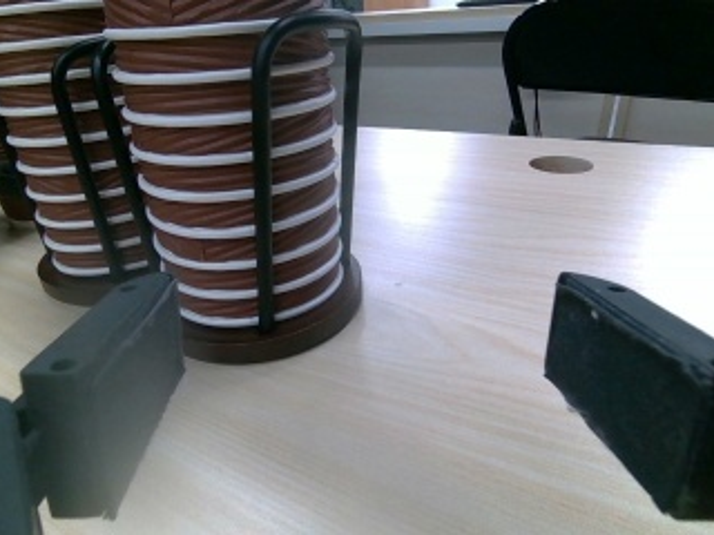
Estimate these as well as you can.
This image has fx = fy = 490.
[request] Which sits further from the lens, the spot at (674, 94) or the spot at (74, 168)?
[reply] the spot at (674, 94)
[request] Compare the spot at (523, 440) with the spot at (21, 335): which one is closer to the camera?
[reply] the spot at (523, 440)
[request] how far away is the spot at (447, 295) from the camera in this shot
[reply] 25.1 cm
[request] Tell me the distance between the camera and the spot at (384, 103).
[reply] 173.1 cm
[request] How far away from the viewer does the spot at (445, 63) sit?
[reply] 156.9 cm
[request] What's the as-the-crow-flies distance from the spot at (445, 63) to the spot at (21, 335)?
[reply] 156.8 cm
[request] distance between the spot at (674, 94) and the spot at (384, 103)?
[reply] 101.4 cm
